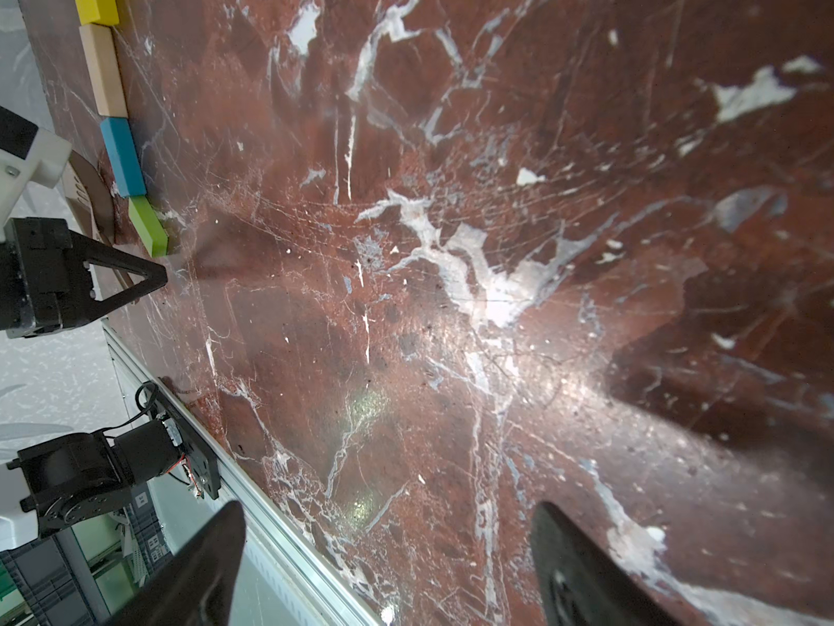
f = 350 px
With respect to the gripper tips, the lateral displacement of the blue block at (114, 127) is 23.7cm to the left.
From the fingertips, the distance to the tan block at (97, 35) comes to 38.8cm.
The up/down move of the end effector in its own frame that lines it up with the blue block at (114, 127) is 8.8cm up.
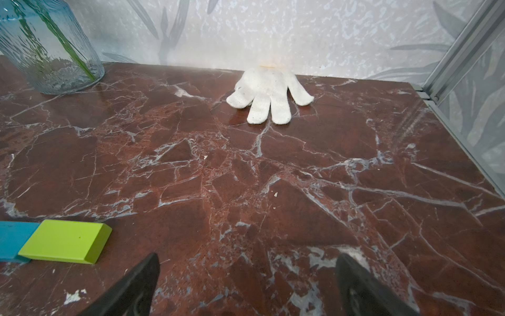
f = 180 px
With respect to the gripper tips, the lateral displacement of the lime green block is 16.7cm to the left.
